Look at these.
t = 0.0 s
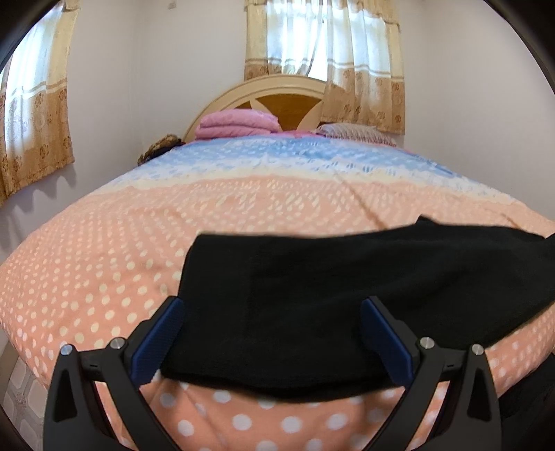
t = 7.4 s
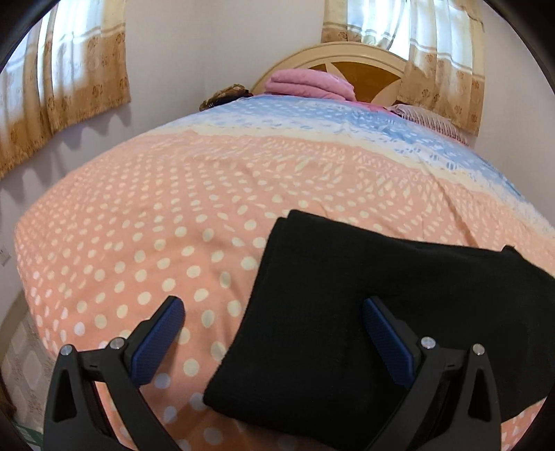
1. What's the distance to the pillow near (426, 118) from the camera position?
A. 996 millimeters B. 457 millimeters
A. 996 millimeters
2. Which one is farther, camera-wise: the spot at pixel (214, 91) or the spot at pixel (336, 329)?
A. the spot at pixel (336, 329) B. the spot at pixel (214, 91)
B. the spot at pixel (214, 91)
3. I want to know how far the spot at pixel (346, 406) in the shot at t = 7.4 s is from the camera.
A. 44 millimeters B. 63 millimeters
B. 63 millimeters
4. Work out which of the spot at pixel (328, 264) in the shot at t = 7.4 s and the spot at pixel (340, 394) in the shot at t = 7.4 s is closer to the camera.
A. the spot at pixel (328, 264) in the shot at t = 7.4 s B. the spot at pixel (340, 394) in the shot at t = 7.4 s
B. the spot at pixel (340, 394) in the shot at t = 7.4 s
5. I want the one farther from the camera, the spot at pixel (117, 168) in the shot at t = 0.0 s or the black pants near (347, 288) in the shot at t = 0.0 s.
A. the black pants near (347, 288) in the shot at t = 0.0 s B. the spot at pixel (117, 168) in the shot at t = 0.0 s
B. the spot at pixel (117, 168) in the shot at t = 0.0 s
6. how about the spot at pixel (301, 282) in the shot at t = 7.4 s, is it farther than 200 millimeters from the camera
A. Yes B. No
B. No
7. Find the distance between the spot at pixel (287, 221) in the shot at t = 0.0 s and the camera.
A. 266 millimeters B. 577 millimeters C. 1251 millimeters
A. 266 millimeters
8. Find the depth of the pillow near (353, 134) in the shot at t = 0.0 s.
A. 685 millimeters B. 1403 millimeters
B. 1403 millimeters
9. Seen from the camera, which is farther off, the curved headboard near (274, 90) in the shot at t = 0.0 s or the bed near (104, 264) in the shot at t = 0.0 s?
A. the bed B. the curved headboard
B. the curved headboard
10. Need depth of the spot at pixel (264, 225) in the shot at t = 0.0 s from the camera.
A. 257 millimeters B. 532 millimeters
A. 257 millimeters
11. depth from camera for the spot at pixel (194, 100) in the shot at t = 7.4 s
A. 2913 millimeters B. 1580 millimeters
B. 1580 millimeters
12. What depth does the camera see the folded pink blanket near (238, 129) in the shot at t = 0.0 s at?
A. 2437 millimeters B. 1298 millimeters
B. 1298 millimeters
